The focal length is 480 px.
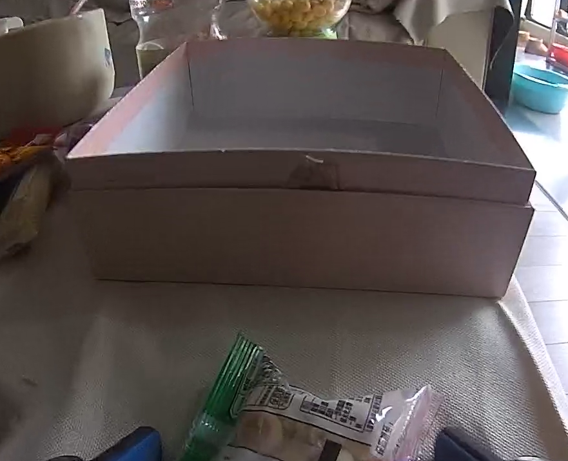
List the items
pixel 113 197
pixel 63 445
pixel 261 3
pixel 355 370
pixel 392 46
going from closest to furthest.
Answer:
pixel 63 445 → pixel 355 370 → pixel 113 197 → pixel 392 46 → pixel 261 3

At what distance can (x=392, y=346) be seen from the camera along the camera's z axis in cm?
18.3

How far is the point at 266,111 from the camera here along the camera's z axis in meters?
0.361

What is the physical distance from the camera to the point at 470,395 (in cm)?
16.1

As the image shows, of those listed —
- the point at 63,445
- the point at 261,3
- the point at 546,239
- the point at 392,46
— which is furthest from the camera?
the point at 546,239

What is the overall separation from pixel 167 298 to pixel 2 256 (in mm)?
113

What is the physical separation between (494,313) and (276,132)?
0.211 meters

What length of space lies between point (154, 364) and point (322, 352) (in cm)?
6.7

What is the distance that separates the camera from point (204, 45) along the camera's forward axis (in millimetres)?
339

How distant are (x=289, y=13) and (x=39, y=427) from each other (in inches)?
13.19

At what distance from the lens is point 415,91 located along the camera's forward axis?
0.333 m

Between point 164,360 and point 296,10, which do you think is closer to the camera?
point 164,360

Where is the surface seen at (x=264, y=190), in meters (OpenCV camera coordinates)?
(-0.008, -0.016, 0.190)

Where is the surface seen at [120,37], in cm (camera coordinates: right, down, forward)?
(-53.5, -66.3, 145.0)

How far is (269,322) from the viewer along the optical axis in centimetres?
19.7

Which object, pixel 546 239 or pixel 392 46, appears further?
pixel 546 239

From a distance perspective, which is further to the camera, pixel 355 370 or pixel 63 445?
pixel 355 370

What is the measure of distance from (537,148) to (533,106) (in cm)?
52.2

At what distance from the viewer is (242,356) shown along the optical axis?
0.161 meters

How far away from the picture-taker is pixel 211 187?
0.191m

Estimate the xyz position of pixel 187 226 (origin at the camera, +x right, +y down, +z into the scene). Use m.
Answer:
(-0.040, -0.002, 0.202)

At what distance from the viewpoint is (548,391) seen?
15.6cm

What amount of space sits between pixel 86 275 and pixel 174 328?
66mm
